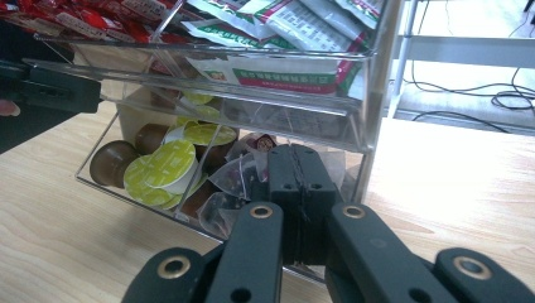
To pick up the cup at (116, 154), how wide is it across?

3.5 cm

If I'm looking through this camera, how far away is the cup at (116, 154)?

27.9 cm

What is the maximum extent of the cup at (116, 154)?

5.0 cm

